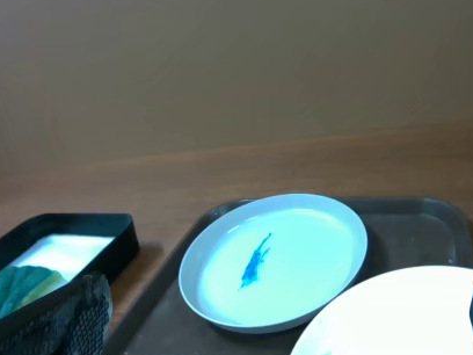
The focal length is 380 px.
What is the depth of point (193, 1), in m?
0.58
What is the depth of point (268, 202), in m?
0.45
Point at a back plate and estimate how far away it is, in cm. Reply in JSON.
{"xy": [271, 259], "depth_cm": 38.0}
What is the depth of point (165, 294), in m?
0.37
